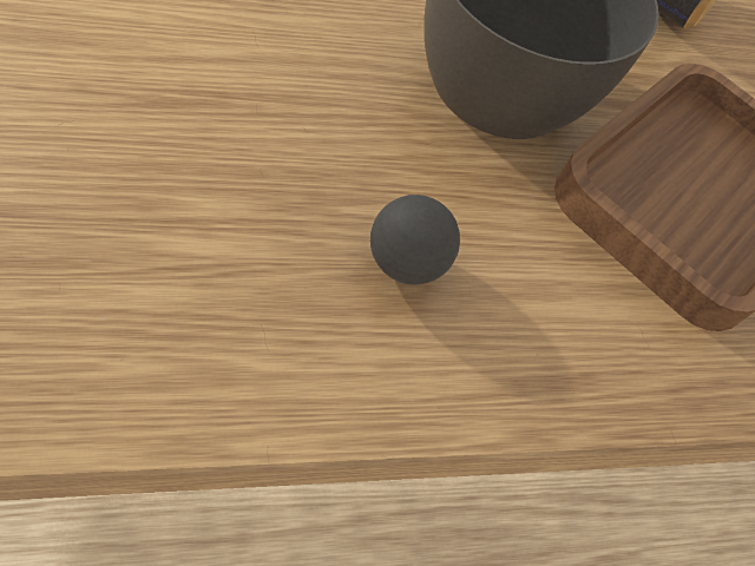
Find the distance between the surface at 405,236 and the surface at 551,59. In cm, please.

11.5

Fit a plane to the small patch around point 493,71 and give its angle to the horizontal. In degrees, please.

86

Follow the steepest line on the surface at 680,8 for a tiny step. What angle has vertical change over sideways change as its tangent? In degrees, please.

67

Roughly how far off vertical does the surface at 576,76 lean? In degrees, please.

1

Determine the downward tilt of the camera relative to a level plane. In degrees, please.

58

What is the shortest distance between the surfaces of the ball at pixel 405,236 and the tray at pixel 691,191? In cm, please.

8.0

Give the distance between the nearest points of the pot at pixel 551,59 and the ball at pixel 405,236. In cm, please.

7.3

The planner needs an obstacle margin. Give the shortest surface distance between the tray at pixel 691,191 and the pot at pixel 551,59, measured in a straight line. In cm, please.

1.2

